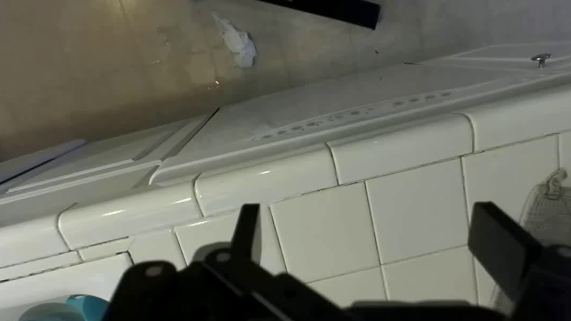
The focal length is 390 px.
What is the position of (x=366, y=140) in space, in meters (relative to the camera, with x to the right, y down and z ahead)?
(0.092, -0.022, 0.442)

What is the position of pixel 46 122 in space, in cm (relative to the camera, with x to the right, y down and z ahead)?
(-83.9, -13.4, 139.9)

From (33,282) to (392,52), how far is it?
1.233 m

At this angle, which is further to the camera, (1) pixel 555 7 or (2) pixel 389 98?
(1) pixel 555 7

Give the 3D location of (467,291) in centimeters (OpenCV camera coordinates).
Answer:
(22.5, 16.2, 47.4)

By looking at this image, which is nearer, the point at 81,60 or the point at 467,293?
the point at 467,293

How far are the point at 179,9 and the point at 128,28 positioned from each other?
0.184 metres

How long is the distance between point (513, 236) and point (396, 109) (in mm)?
426

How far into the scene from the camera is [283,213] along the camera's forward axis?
44.8 centimetres

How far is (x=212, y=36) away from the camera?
4.391 feet

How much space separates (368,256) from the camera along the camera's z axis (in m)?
0.462

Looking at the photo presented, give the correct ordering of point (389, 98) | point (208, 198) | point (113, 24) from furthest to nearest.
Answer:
point (113, 24) > point (389, 98) > point (208, 198)

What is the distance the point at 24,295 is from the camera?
0.467 metres

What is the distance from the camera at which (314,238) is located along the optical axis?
45.5 cm

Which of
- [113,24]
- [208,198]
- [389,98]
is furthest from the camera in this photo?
[113,24]

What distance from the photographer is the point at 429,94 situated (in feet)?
1.942

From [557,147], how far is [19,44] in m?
1.529

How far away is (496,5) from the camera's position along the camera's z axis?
4.320ft

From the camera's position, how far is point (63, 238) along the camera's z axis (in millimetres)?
451

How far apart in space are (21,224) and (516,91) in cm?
61.4

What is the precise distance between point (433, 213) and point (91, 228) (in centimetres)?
39.3

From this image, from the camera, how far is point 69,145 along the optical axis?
1.320 m

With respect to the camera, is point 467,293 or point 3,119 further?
point 3,119
